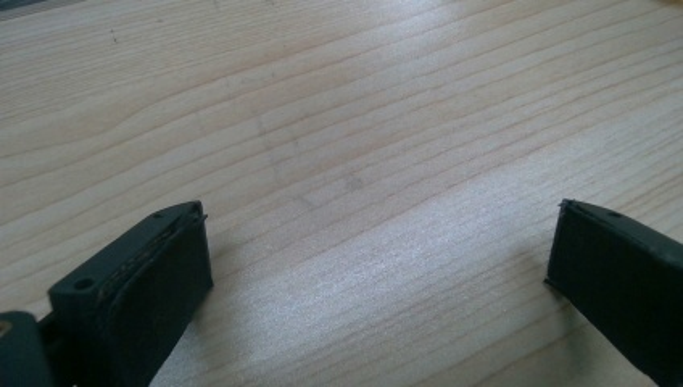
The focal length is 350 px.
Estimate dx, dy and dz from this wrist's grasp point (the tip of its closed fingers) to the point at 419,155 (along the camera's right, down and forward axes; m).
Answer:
(0.016, -0.020, 0.001)

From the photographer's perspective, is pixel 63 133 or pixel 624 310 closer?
pixel 624 310

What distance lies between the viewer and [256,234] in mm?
103

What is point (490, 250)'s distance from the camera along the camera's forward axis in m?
0.10

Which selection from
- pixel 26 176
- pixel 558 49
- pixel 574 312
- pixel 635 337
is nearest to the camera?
pixel 635 337

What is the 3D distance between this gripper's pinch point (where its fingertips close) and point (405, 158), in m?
0.02

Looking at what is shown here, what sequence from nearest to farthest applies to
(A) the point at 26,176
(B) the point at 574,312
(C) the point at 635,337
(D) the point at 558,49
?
(C) the point at 635,337
(B) the point at 574,312
(A) the point at 26,176
(D) the point at 558,49

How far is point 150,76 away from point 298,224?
0.08 m

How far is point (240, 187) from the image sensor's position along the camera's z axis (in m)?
0.11

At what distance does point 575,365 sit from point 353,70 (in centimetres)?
11.3

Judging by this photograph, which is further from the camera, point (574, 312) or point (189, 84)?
point (189, 84)

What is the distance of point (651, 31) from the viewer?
0.454 ft

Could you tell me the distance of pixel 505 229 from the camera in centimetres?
10.2

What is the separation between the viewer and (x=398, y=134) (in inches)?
4.64

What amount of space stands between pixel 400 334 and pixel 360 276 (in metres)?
0.02

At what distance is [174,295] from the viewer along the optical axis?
72 millimetres

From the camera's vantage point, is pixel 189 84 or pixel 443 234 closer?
pixel 443 234

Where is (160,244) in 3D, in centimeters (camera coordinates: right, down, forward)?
(-3.6, 1.0, 6.9)

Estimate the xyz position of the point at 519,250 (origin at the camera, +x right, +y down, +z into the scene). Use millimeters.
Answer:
(51, 16, 100)

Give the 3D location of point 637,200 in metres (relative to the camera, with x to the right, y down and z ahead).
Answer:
(0.090, 0.002, 0.106)

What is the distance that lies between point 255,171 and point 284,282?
37 mm

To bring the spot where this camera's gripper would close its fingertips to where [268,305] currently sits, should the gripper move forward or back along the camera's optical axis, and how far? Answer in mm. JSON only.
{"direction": "back", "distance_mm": 20}

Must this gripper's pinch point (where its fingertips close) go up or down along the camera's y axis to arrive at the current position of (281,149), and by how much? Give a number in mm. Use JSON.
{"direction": "up", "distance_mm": 22}

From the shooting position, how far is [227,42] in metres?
0.14

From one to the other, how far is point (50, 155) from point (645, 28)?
0.23 metres

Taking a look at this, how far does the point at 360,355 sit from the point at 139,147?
96mm

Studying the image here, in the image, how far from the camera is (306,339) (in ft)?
0.30
